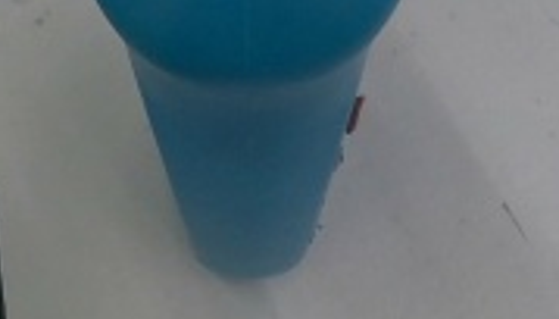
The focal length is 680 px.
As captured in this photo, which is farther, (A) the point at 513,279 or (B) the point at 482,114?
(B) the point at 482,114

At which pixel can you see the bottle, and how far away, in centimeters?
(251,17), 8.7 centimeters

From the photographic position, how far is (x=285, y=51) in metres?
0.09

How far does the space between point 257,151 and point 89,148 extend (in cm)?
14.5

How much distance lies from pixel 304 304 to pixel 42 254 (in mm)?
93

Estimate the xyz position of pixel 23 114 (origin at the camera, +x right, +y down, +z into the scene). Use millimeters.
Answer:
(-96, -17, 250)

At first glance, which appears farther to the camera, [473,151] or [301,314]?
[473,151]

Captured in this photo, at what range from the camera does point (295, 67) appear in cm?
9.2

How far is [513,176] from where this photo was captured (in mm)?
251

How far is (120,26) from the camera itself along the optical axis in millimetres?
93

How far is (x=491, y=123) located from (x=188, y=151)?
6.53 inches

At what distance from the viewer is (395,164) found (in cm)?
25.1

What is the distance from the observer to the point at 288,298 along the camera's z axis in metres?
0.23

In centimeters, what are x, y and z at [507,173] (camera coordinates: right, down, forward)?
(8.3, 0.5, 25.2)

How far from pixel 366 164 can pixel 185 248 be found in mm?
72

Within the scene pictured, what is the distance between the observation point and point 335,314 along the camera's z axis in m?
0.23

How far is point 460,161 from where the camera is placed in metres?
0.25

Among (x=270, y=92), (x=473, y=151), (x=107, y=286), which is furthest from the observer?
(x=473, y=151)
